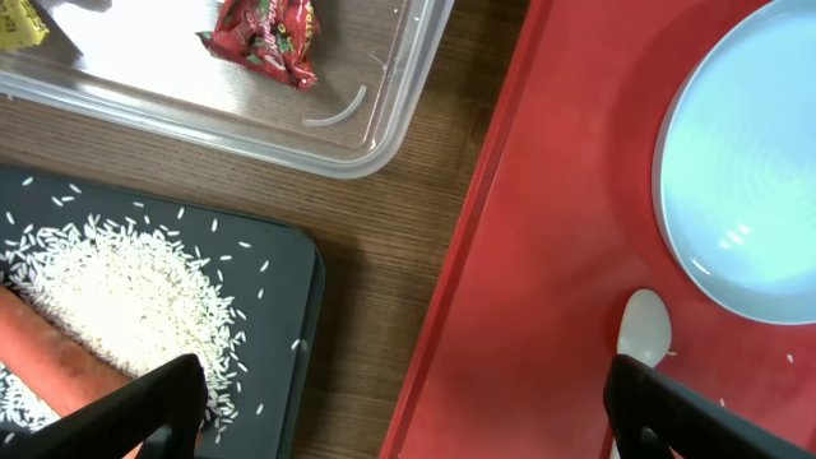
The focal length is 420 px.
camera view, up or down, to get the fingers pointed at the snack wrapper @ (x=23, y=31)
Answer: Up
Estimate how far the snack wrapper @ (x=23, y=31) sits to the left or right of the gripper tips. [cm]
Answer: 17.9 centimetres to the left
If I wanted my jaws lined up with the black tray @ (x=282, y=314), how far would I slide sideways in cm?
Answer: 7.1 centimetres to the left
